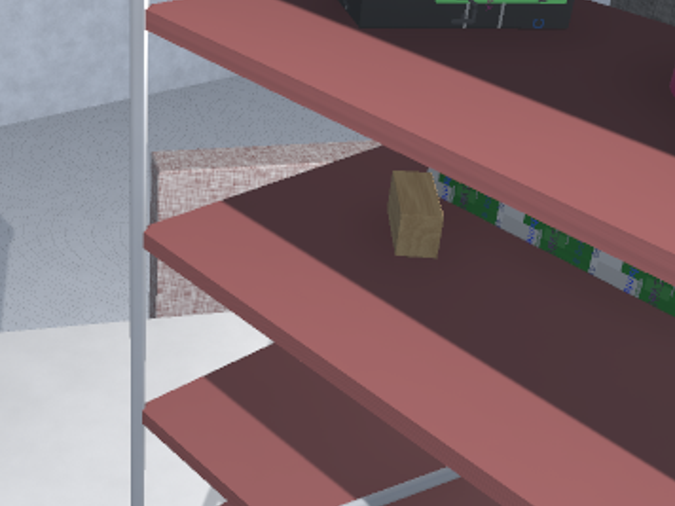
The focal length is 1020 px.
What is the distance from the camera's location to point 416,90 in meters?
0.457

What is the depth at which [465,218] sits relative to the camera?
2.113 ft

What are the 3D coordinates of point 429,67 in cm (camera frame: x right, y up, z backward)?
(4.3, 8.8, -48.5)

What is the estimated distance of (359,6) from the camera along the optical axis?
523mm

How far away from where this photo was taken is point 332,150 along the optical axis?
211.3 cm

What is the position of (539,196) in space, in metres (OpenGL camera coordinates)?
(0.074, 0.021, -0.381)

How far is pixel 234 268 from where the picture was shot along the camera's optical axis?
566 mm

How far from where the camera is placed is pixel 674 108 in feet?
1.529

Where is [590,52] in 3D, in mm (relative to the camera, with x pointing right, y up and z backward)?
(128, 102, -525)

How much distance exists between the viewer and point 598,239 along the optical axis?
1.209 ft

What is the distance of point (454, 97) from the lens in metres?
0.454

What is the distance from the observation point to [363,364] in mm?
502
